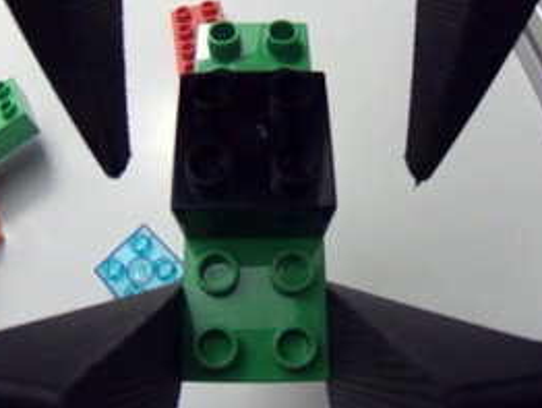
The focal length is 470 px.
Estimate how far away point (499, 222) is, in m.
0.199
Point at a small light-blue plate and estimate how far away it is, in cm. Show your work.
Pixel: (139, 264)
Edges: (112, 292), (167, 247)
Size in pixels = sqrt((167 - 112)**2 + (292 - 247)**2) = 71 px
Real size ~ 3.0 cm
Distance = focal length * real size / size in pixels = 470 * 3.0 / 71 = 19.9 cm
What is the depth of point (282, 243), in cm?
10.9
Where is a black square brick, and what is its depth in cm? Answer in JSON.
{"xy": [255, 150], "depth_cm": 9.8}
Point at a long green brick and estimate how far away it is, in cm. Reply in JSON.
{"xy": [257, 324], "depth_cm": 10.1}
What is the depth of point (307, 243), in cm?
10.9
